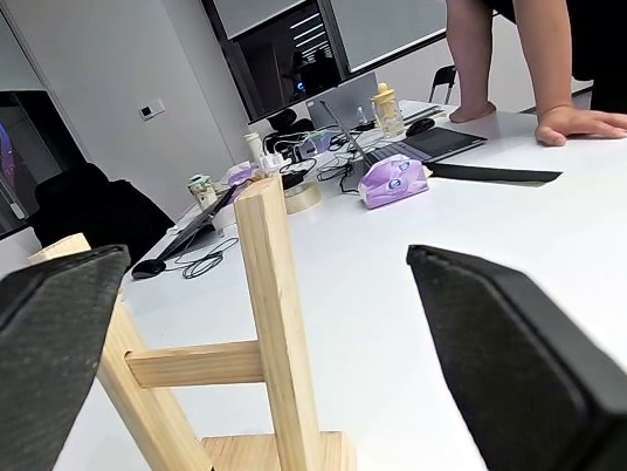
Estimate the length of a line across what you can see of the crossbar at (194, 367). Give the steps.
True size ≈ 2.3 cm
Edges: (192, 346), (196, 386)
Size in pixels = √((196 − 192)² + (386 − 346)²) = 40 px
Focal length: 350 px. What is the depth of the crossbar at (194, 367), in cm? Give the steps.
Distance = focal length × true size ÷ size in pixels = 350 × 2.3 ÷ 40 = 20.1 cm
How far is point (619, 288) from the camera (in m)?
0.310
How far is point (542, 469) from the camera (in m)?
0.053
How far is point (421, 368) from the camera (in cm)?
32.3
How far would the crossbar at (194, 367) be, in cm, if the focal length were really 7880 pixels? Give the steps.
Distance = focal length × true size ÷ size in pixels = 7880 × 2.3 ÷ 40 = 453.1 cm
